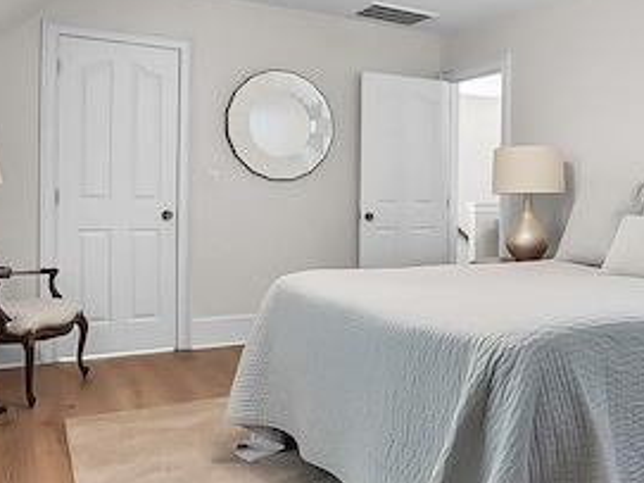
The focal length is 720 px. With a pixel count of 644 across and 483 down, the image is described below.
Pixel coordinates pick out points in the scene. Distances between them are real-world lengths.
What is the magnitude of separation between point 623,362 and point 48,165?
146 inches

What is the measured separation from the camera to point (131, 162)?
4831 mm

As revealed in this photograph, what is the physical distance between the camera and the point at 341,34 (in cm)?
521

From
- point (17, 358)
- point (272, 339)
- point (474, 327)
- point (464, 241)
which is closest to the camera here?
point (474, 327)

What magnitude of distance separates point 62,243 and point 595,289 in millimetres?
3303

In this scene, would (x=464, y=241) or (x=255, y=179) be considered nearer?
(x=255, y=179)

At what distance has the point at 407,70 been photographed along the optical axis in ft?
17.9

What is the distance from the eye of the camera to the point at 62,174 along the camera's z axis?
470 centimetres

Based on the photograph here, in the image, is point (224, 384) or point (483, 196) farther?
point (483, 196)

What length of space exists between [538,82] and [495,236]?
1.64 m

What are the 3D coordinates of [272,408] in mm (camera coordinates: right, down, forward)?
(-160, 618, 2854)

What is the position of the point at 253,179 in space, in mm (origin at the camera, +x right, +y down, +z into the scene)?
(-421, -424, 5123)

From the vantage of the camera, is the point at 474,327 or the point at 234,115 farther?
the point at 234,115

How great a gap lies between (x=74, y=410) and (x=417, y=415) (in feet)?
7.29

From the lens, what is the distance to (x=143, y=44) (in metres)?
4.78

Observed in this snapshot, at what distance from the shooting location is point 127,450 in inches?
122

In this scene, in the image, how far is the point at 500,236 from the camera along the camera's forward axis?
16.8 ft

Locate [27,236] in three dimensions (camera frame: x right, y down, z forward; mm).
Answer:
(-1606, -39, 4655)

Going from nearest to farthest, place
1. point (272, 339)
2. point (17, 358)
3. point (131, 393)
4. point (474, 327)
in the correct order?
point (474, 327)
point (272, 339)
point (131, 393)
point (17, 358)

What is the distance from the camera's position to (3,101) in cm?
457

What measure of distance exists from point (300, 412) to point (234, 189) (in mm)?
2650

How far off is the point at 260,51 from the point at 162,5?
0.64m

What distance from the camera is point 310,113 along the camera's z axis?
5181 mm
